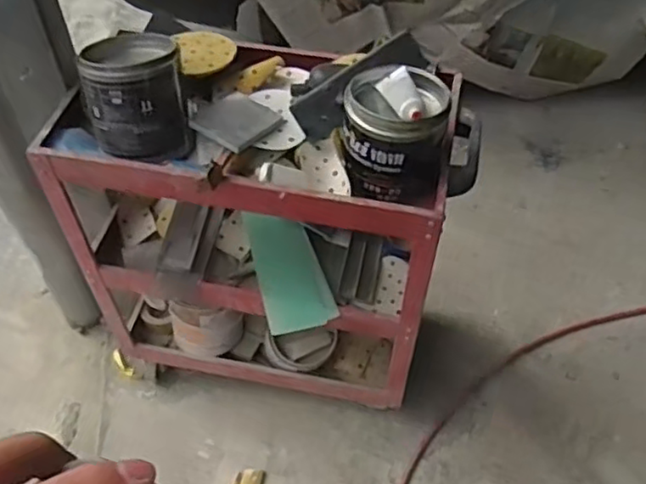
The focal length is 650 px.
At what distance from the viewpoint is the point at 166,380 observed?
1.602m

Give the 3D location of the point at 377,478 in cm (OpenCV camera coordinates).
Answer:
(11.9, 51.8, 142.6)

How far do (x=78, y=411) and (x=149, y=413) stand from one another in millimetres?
185

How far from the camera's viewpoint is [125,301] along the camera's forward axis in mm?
1601

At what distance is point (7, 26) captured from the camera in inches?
38.52

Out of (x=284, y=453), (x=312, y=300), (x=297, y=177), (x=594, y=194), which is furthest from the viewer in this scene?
(x=594, y=194)

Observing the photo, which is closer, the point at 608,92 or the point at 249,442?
the point at 249,442

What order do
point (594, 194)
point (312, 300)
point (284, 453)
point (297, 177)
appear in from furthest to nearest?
point (594, 194), point (284, 453), point (312, 300), point (297, 177)

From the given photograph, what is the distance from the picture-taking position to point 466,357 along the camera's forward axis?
5.170 ft

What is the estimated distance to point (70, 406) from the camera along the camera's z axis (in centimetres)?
158.8

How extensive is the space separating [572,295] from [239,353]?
34.59 inches

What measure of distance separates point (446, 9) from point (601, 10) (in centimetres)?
45.6

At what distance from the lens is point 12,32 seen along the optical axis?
3.258ft

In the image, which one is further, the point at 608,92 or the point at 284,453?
the point at 608,92

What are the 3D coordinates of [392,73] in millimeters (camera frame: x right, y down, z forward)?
(104, -252, 971)

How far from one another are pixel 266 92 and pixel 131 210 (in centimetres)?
44.0

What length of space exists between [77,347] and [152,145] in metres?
0.892

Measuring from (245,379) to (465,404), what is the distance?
0.518m

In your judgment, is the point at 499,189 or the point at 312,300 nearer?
the point at 312,300

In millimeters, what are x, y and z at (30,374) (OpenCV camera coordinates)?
(-750, 338, 1663)

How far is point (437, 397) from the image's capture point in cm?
150.9

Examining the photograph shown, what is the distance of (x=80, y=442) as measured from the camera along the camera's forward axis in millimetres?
1545

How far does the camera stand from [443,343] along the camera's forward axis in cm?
158.9
